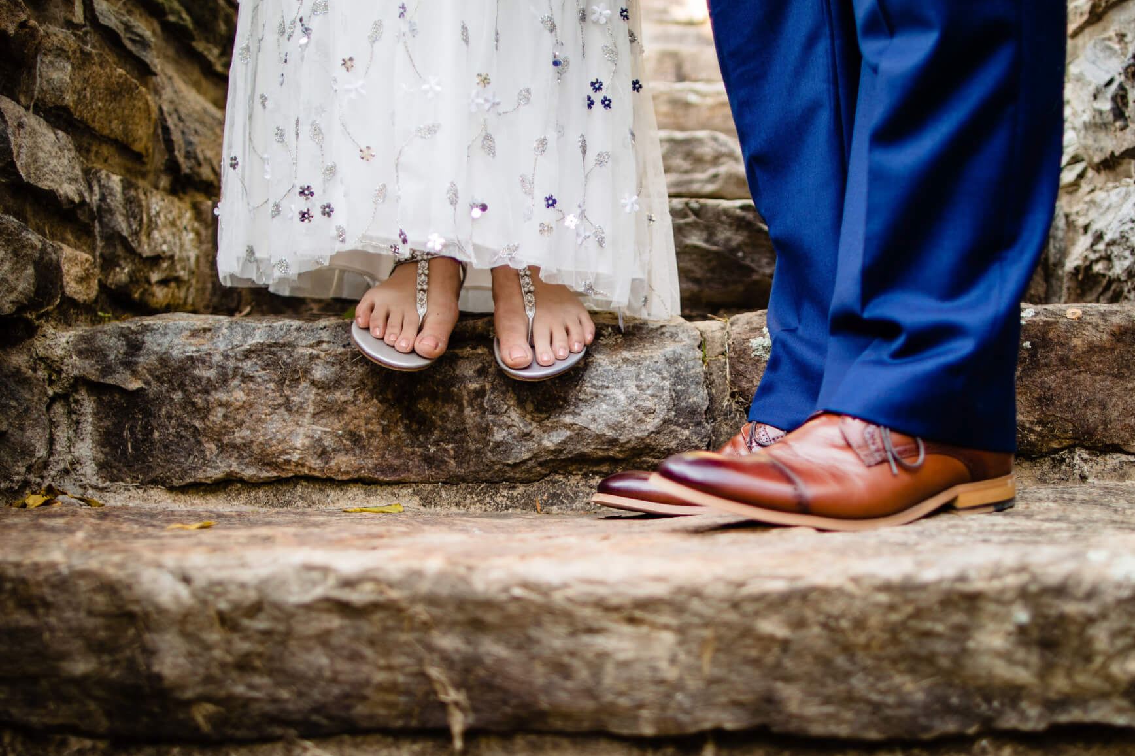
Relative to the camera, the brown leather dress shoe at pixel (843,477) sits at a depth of 0.63 m.
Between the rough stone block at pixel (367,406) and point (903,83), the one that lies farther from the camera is the rough stone block at pixel (367,406).
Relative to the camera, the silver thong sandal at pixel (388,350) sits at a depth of 0.87 m.
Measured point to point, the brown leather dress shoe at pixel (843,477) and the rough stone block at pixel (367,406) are 0.50 m apart.
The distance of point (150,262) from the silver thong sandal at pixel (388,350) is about 0.37 m.
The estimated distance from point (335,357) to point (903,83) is 0.58 m.
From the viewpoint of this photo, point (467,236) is 0.85 m away.
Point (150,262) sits 1.03 m from the camera.
